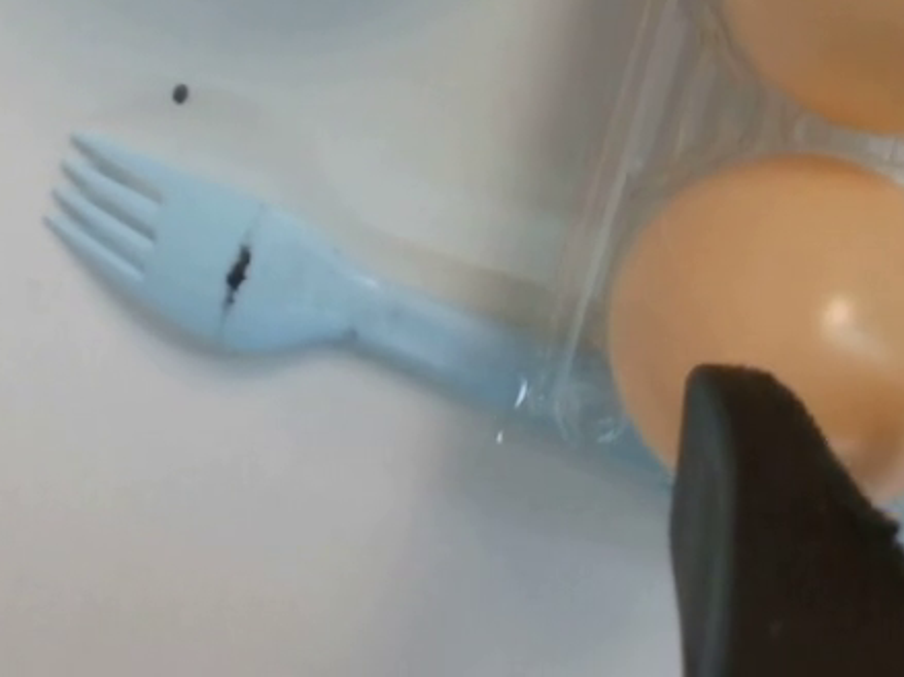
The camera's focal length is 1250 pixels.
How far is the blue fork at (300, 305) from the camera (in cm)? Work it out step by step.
Real size ~ 8.8 cm
Edges: (62, 187), (511, 411)
Size in the image = sqrt((511 - 62)**2 + (411 - 187)**2) = 502 px
Distance from the camera = focal length * real size / size in the image = 1250 * 8.8 / 502 = 21.9 cm
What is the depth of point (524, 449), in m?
0.21
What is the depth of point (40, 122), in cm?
22.3
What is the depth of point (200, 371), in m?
0.22
